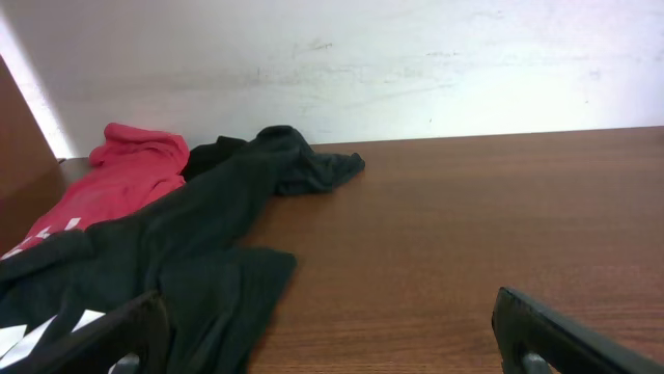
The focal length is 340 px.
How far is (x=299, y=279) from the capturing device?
0.334 meters

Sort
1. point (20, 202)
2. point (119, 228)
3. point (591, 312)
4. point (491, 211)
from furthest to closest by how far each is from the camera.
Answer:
point (20, 202)
point (491, 211)
point (119, 228)
point (591, 312)

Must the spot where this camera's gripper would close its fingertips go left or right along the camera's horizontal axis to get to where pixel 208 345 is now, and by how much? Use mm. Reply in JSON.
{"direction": "left", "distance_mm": 95}

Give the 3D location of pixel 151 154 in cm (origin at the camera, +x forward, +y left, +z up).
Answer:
(55.6, 30.1, 5.5)

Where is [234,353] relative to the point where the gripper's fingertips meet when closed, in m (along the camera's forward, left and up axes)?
(0.159, 0.074, -0.092)

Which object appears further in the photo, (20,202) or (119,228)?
(20,202)

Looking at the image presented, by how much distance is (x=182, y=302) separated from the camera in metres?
0.277

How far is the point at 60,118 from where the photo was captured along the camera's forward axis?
2.055 ft

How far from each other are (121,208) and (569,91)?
0.702 m

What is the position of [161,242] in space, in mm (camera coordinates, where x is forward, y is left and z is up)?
(311, 159, -51)

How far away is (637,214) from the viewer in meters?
0.382

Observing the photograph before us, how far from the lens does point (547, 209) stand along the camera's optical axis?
1.322 ft

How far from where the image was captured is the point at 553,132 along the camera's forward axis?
0.596m

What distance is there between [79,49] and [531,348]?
2.389 feet

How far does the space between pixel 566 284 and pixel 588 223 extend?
112 mm

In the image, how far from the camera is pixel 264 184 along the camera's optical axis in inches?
16.62

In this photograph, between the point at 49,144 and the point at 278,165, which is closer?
the point at 278,165

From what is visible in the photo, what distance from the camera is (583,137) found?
22.45 inches

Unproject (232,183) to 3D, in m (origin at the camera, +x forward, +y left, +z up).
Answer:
(0.390, 0.116, 0.005)

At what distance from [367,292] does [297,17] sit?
42.9cm

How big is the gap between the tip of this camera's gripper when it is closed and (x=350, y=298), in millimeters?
224

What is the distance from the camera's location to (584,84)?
22.01 inches

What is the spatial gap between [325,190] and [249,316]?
0.733 feet

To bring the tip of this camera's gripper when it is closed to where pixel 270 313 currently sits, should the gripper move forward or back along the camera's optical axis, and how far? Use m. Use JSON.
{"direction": "forward", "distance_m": 0.197}

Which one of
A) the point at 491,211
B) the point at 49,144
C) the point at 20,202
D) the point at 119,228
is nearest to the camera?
the point at 119,228

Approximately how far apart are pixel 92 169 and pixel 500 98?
0.734 meters

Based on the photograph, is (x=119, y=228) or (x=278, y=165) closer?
(x=119, y=228)
